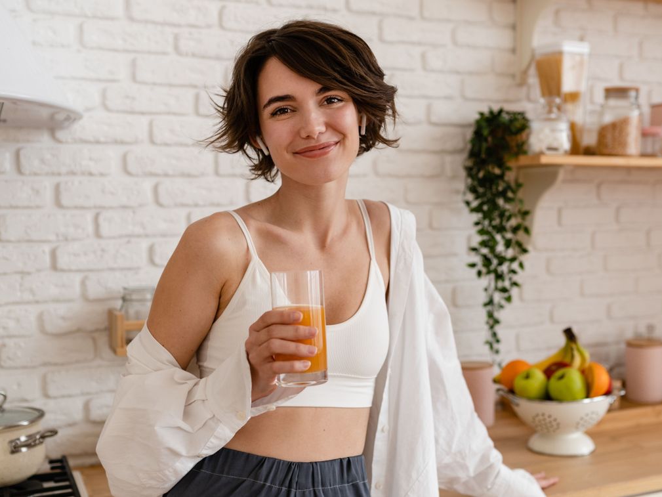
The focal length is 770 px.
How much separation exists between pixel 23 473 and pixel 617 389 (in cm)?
150

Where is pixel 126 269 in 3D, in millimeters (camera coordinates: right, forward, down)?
(-493, 1878, 51)

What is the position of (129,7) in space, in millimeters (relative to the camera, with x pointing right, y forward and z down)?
(-475, 1840, -569)

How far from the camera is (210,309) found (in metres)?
1.26

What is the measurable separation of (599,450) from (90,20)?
162 centimetres

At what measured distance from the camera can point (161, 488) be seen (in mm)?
1251

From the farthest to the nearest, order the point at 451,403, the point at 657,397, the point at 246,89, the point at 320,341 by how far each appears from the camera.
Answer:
the point at 657,397, the point at 451,403, the point at 246,89, the point at 320,341

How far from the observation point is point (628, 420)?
2.12m

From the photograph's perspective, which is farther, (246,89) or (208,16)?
(208,16)

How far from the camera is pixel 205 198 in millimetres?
1946

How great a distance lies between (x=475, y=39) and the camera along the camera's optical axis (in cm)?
218

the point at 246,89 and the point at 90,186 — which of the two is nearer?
the point at 246,89

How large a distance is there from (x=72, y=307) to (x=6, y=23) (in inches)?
26.8

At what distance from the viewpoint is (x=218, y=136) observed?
54.7 inches

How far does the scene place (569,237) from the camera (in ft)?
7.67

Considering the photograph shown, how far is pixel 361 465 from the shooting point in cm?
140

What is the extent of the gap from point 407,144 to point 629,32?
2.81ft

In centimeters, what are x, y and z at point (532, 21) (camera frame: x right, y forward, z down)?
(57, 214, -64)

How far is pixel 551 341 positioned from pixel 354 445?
1128 millimetres

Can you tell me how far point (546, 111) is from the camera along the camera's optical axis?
202 centimetres

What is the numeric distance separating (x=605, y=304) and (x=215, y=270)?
1.57 metres

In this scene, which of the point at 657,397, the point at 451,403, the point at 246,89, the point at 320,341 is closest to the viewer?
the point at 320,341
